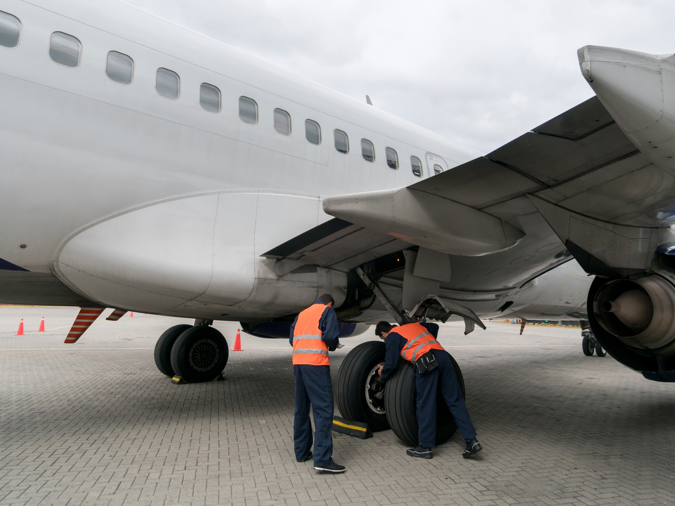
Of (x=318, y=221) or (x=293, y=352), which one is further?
(x=318, y=221)

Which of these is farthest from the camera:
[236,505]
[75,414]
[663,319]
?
[75,414]

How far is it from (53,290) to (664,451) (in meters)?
6.48

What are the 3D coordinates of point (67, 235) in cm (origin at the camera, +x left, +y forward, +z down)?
(238, 383, -15)

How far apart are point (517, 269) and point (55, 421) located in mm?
5827

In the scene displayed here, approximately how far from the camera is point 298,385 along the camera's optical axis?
12.9 feet

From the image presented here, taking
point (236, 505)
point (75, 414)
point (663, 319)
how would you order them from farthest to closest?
point (75, 414) > point (663, 319) > point (236, 505)

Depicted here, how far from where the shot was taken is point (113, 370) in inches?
344

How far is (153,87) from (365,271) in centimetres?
308

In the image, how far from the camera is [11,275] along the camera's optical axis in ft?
13.4

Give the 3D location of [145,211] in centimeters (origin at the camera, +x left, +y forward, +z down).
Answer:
(179, 407, -39)

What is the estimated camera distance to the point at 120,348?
12.8m

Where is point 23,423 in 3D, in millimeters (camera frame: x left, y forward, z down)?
(3488, 4828, 1891)

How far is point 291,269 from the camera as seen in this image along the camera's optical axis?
16.1ft

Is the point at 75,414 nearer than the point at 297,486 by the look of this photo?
No

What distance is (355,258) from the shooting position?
5.15 meters

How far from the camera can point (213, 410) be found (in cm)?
566

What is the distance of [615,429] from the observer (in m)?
5.18

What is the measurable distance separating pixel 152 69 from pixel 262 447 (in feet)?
12.3

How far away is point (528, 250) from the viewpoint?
5.19 meters

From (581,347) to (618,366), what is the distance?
521cm

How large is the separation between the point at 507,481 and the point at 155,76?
15.4 ft

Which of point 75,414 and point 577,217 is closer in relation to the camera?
point 577,217
